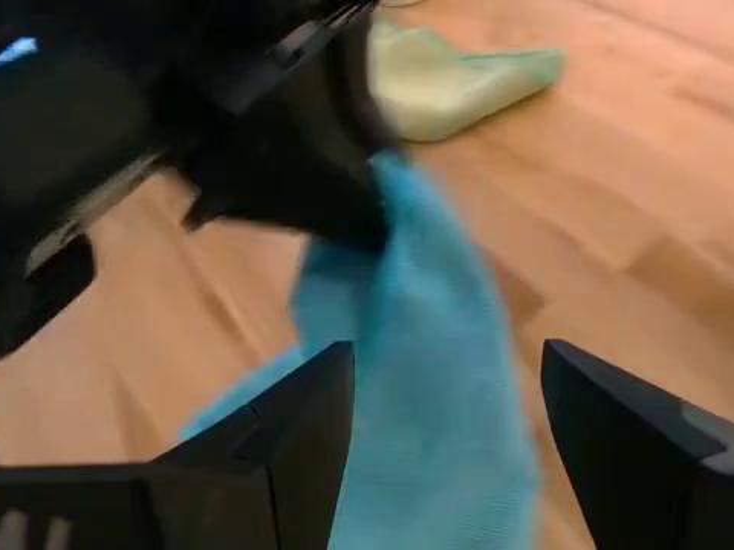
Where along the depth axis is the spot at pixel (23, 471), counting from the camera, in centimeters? Depth: 3.8 cm.
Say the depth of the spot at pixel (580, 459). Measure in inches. Maybe 3.3 in.
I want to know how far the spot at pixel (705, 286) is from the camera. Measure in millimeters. I'd say 277 mm.
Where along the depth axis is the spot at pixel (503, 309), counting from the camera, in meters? That's 0.319 m.
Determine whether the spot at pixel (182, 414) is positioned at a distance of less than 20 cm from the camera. no
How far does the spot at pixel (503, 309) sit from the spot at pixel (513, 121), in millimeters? I'd say 162 mm.
